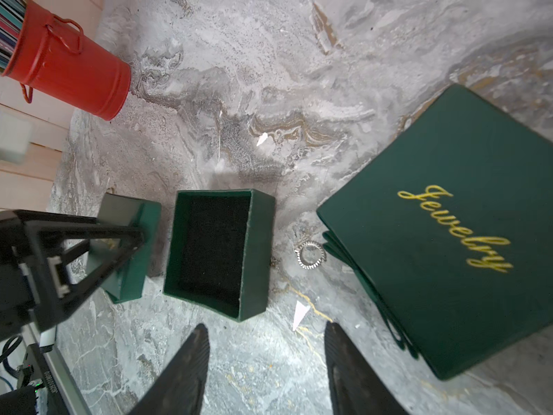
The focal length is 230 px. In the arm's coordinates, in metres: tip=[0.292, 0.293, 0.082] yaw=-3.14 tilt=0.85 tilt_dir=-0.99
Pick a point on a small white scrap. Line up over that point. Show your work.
Small white scrap: at (302, 309)
Where the gripper would land: (326, 308)
Gap right in the picture ≈ -0.018 m
Gap up in the picture ≈ -0.002 m
Picture right, in the arm's axes = (cos(yaw), sin(yaw)) = (cos(-3.14), sin(-3.14)) = (-1.000, -0.002)
Picture up, in the arm's axes = (-sin(yaw), cos(yaw)) = (0.002, -1.000)
Move = gap right · picture right + gap up · picture up = -0.018 · (-1.000, -0.002) + (-0.002) · (0.002, -1.000) = (0.018, 0.002) m
Goal = tip + move = (0.292, 0.293) + (0.018, 0.002) = (0.310, 0.295) m
Distance to move = √(0.018² + 0.002²) = 0.018 m
Lined up before moving (within 0.02 m)? 0.018 < 0.02, so yes
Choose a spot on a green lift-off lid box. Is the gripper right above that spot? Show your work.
Green lift-off lid box: at (219, 261)
Where the gripper would land: (326, 308)
Gap right in the picture ≈ -0.084 m
Gap up in the picture ≈ 0.027 m
Picture right, in the arm's axes = (cos(yaw), sin(yaw)) = (cos(-3.14), sin(-3.14)) = (-1.000, -0.002)
Picture up, in the arm's axes = (-sin(yaw), cos(yaw)) = (0.002, -1.000)
Move = gap right · picture right + gap up · picture up = -0.084 · (-1.000, -0.002) + 0.027 · (0.002, -1.000) = (0.084, -0.027) m
Goal = tip + move = (0.292, 0.293) + (0.084, -0.027) = (0.376, 0.266) m
Distance to move = √(0.084² + (-0.027)²) = 0.088 m
Lined up (within 0.02 m)? 0.088 ≥ 0.02, so no
